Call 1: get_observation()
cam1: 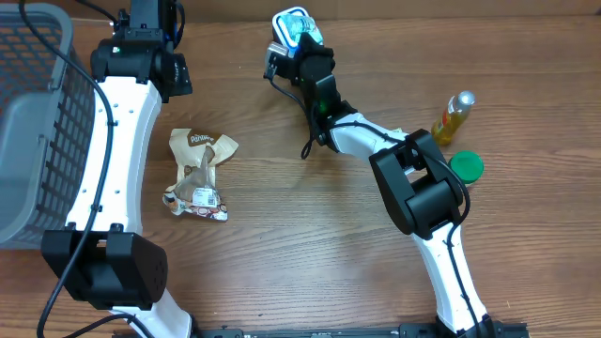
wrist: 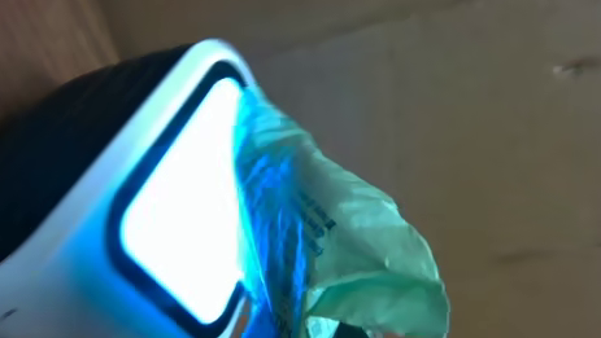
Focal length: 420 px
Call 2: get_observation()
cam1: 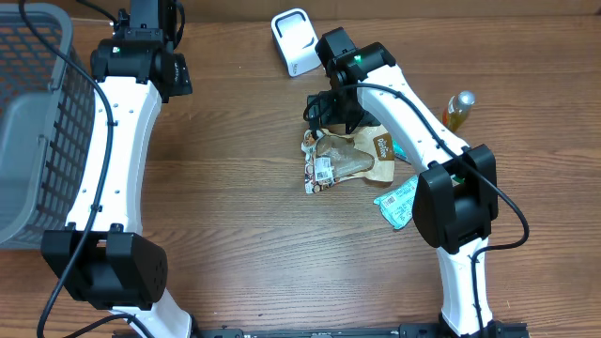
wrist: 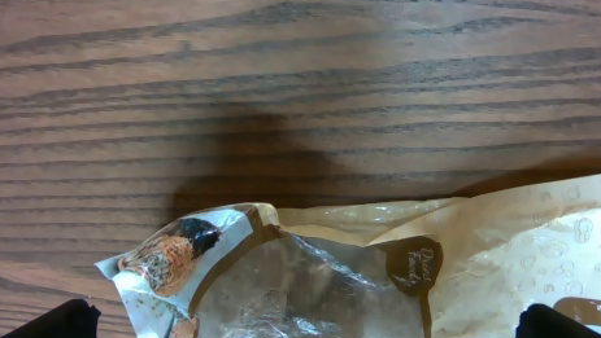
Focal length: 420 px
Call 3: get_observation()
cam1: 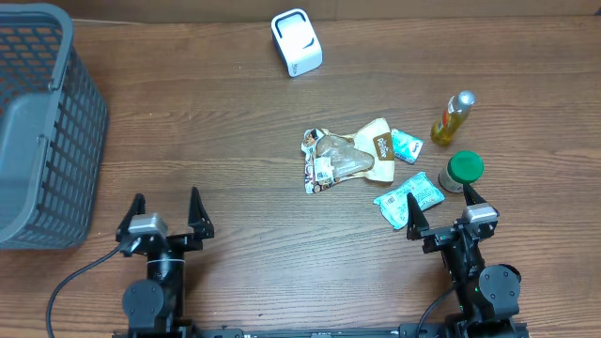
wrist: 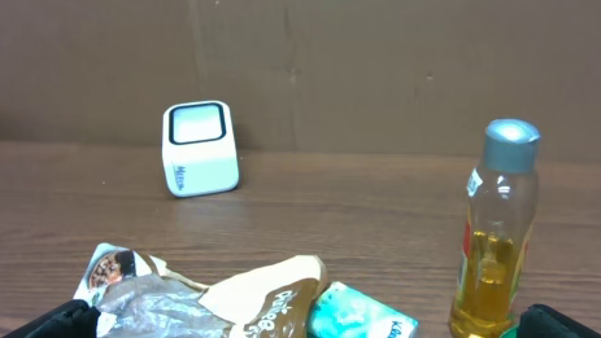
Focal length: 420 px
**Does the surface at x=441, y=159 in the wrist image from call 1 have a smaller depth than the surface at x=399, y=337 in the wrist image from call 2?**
No

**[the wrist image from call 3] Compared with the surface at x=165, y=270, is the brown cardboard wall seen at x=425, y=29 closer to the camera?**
No

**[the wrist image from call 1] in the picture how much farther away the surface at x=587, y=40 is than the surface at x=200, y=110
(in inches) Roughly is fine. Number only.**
2

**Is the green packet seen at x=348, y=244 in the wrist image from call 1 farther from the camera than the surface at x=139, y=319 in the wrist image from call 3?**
No

